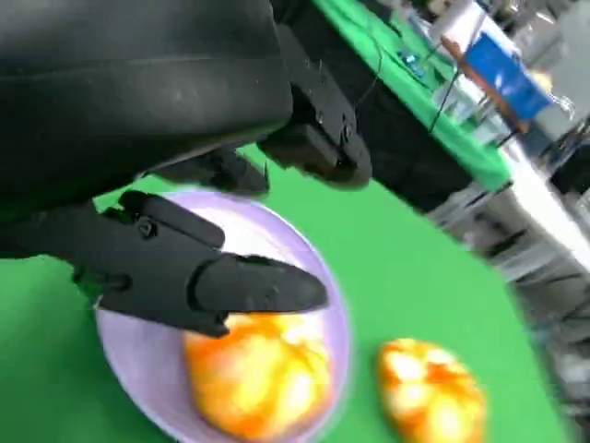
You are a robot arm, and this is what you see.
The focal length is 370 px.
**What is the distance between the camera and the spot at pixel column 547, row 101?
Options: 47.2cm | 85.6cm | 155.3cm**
85.6cm

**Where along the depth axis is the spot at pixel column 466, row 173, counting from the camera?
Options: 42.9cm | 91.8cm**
91.8cm

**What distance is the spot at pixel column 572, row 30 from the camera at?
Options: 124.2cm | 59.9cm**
124.2cm

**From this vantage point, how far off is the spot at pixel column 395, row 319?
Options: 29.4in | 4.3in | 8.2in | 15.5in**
15.5in

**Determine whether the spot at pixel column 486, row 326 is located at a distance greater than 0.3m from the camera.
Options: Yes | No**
Yes

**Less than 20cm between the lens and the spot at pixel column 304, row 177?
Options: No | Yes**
No

